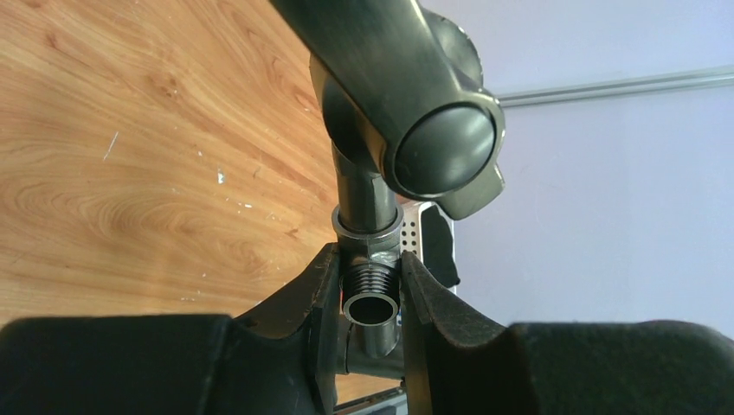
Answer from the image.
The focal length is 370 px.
Q1. How far from the camera would you say the surface at [222, 201] is? (Unit: mm) Tell me briefly.
A1. Maybe 333 millimetres.

Q2. If I'm looking through this camera, how far away is the surface at [392, 67]? (Unit: mm) Answer in a sentence.
A2. Its depth is about 75 millimetres.

Q3. If I'm looking through this camera, how far away is the surface at [498, 226]? (Unit: mm) Tell me briefly.
A3. 911 millimetres, roughly.

Q4. Which is at a greater distance from the camera, the surface at [276, 196] or the surface at [650, 62]? Answer in a sentence.
A4. The surface at [650, 62] sits farther back.

Q5. Can you tell how much farther the camera is from the surface at [556, 148] than from the surface at [691, 340]? (Unit: mm) Answer in a sentence.
A5. It's 874 millimetres deeper.

Q6. The surface at [392, 67] is how far from the surface at [276, 196]? (Unit: mm) Tell me briefly.
A6. Looks like 342 millimetres.

